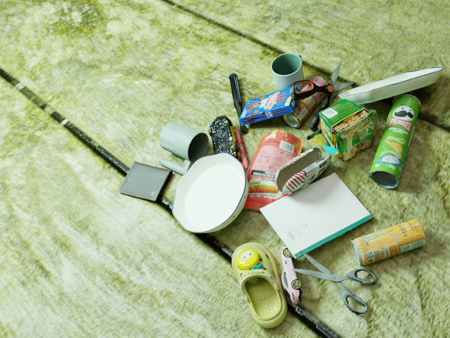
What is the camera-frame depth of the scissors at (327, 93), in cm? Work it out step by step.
Opposite edges: (342, 60), (290, 125)
True size across the view ≈ 21.7 cm
Size in the image = √((342 − 290)² + (125 − 60)²) = 83 px
Focal length ≈ 430 px
Distance = focal length × true size / size in the image = 430 × 21.7 / 83 = 112.4 cm
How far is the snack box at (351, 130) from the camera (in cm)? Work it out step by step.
Opposite edges: (346, 99), (346, 161)
True size across the view ≈ 14.9 cm
Size in the image = 161 − 99 = 62 px
Distance = focal length × true size / size in the image = 430 × 14.9 / 62 = 103.3 cm
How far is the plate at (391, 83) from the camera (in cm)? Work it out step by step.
Opposite edges: (342, 98), (444, 68)
True size across the view ≈ 26.8 cm
Size in the image = √((444 − 342)² + (98 − 68)²) = 106 px
Distance = focal length × true size / size in the image = 430 × 26.8 / 106 = 108.7 cm
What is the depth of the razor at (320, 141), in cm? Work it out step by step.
Opposite edges: (309, 134), (338, 154)
True size across the view ≈ 8.5 cm
Size in the image = √((338 − 309)² + (154 − 134)²) = 35 px
Distance = focal length × true size / size in the image = 430 × 8.5 / 35 = 104.4 cm
